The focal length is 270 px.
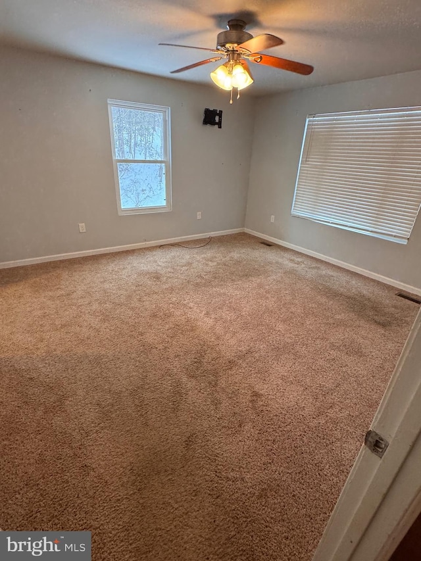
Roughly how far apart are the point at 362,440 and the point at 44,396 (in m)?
1.85

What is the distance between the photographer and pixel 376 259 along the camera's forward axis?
3.38 meters

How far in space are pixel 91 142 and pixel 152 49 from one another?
132 centimetres

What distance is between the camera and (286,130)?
4047 millimetres

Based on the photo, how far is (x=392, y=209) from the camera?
310 centimetres

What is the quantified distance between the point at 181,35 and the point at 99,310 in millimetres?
2436

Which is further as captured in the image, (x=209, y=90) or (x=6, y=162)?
(x=209, y=90)

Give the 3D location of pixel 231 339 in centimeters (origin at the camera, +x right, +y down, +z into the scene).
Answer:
(18, 48, 221)

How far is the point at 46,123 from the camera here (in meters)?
2.99

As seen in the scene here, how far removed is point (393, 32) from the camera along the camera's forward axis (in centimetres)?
189

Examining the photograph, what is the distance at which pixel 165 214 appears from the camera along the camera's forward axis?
4164 millimetres

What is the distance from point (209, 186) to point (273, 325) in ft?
9.46

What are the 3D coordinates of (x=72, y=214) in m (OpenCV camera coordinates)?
(-1.78, -0.86, 3.45)

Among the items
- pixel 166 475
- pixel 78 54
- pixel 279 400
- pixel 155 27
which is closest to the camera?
pixel 166 475

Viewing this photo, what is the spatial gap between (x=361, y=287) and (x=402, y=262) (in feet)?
1.80

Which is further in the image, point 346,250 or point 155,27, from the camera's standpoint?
point 346,250

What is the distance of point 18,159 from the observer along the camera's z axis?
116 inches

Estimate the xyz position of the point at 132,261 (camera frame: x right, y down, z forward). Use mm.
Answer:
(-1057, -259, 3629)

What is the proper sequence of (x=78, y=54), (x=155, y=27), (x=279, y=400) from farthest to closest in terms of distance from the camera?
(x=78, y=54)
(x=155, y=27)
(x=279, y=400)

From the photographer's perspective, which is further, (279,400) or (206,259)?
(206,259)

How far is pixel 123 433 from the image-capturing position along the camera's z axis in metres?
1.43

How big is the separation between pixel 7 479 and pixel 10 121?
3.26 metres

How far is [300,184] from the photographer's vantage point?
4.01 meters
